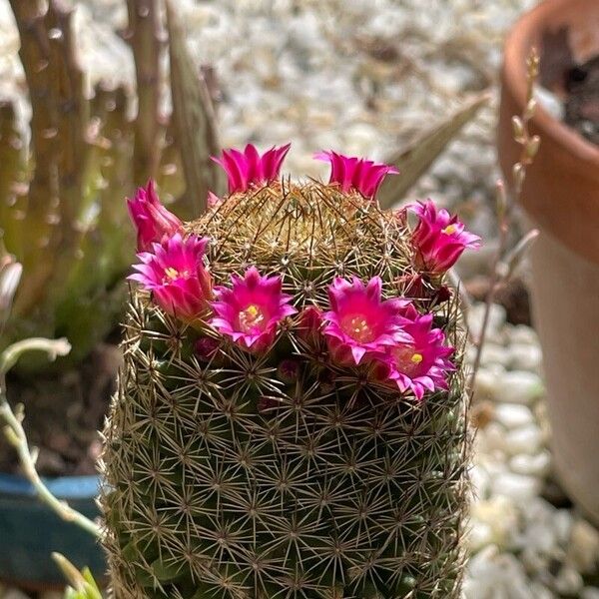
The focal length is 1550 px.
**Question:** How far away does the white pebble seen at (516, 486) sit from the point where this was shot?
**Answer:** Approximately 0.555 m.

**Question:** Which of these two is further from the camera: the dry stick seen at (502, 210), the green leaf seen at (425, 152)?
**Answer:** The green leaf.

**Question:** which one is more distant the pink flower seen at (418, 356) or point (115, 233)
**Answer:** Point (115, 233).

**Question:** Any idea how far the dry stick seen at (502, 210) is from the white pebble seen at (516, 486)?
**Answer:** Approximately 0.199 m.

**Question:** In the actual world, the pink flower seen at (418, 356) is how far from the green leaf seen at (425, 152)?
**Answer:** Approximately 0.190 m.

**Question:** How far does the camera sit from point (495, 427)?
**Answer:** Approximately 0.583 m.

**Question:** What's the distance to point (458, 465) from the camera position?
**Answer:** Approximately 0.325 m.

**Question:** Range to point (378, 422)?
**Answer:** Approximately 0.305 m.

